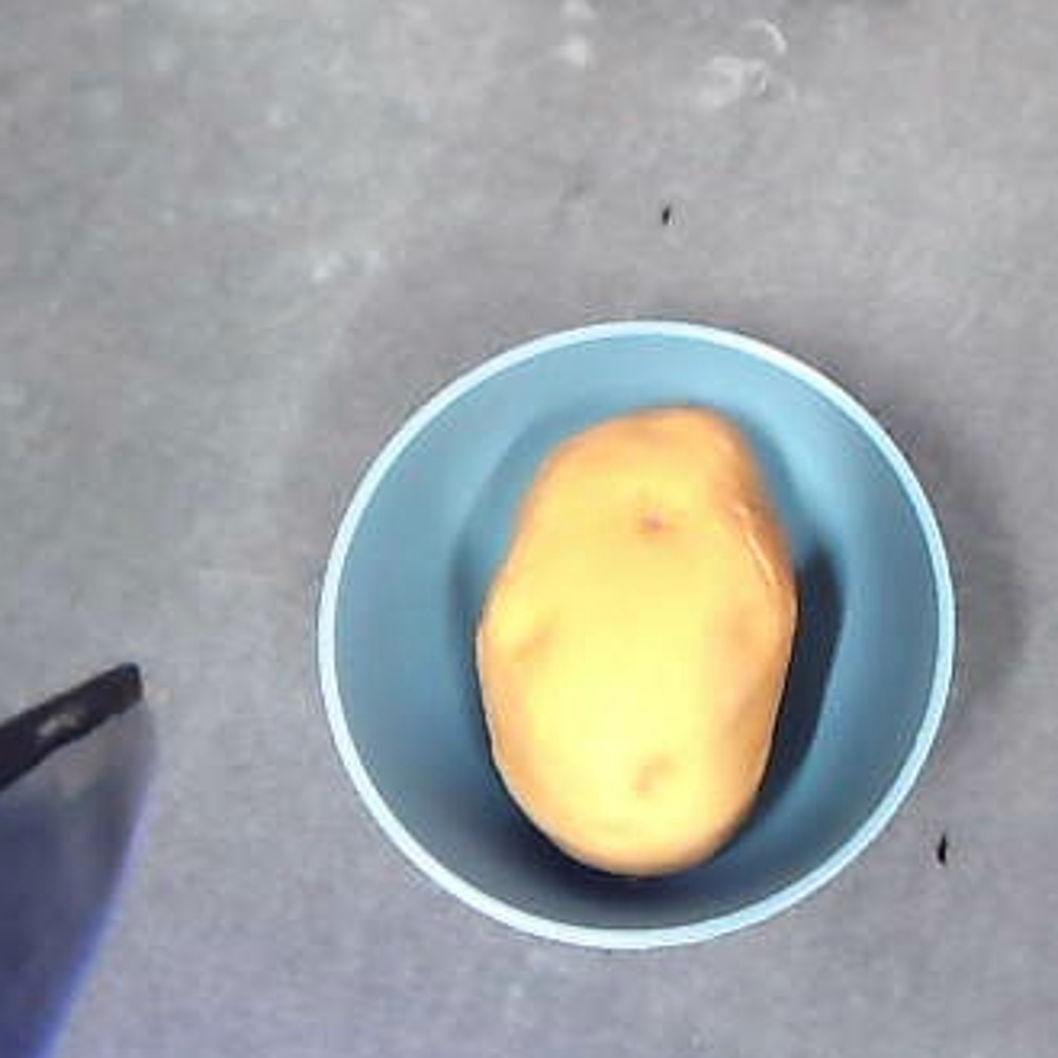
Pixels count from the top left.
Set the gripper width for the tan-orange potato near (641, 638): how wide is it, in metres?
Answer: 0.06
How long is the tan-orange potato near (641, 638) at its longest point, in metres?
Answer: 0.09
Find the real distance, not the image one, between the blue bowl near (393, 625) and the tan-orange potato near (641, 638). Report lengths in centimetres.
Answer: 5
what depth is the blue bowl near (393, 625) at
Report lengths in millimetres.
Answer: 278
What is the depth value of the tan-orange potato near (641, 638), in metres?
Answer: 0.26
